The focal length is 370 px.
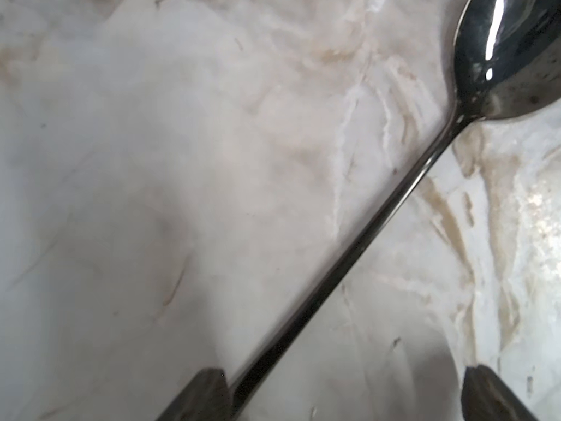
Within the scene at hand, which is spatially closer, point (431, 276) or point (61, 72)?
point (431, 276)

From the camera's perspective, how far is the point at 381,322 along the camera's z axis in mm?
103

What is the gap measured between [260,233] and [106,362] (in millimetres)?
56

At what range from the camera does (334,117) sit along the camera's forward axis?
10.7 cm

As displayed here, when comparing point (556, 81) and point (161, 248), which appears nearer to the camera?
point (556, 81)

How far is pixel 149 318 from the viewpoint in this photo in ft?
0.39

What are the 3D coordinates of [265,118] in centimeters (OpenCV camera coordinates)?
(-0.4, -2.7, 11.3)

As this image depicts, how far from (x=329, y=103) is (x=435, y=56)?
3.5 centimetres

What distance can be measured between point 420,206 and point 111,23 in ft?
0.37

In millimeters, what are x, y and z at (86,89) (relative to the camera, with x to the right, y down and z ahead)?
(-59, -36, 126)

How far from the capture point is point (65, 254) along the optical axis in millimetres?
126

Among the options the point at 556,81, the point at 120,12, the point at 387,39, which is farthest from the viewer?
the point at 120,12

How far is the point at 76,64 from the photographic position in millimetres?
128

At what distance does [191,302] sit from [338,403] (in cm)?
5.0

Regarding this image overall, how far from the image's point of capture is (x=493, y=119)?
0.09 meters

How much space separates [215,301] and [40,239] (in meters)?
0.06

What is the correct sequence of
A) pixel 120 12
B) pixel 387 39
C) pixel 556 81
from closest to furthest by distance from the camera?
pixel 556 81, pixel 387 39, pixel 120 12

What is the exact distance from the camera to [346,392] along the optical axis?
10.5 cm

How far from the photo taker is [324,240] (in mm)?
107

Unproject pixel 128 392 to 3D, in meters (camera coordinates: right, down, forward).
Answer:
(-0.041, 0.048, 0.120)

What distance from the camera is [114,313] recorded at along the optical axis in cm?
12.2

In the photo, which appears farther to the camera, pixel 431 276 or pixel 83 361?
pixel 83 361

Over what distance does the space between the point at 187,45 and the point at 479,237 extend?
4.13 inches
